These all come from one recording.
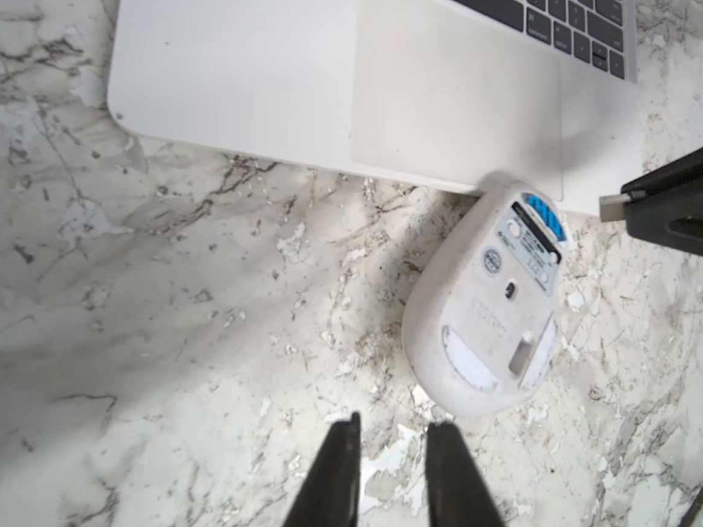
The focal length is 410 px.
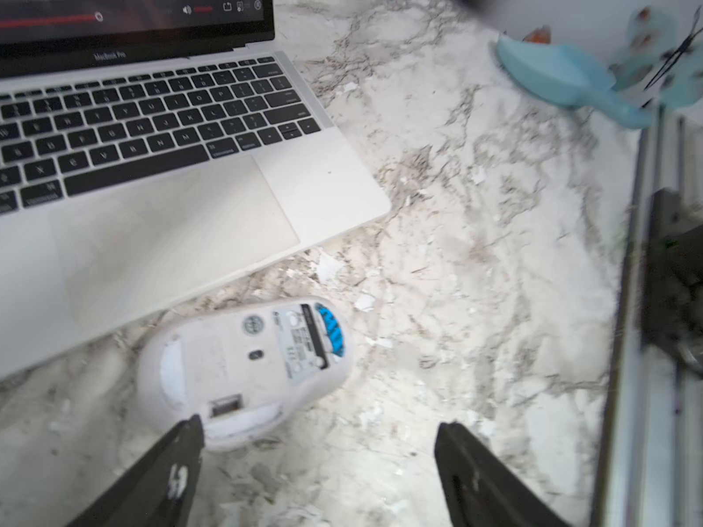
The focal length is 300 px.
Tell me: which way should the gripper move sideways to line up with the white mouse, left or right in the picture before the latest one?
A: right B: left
A
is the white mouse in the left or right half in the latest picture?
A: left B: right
A
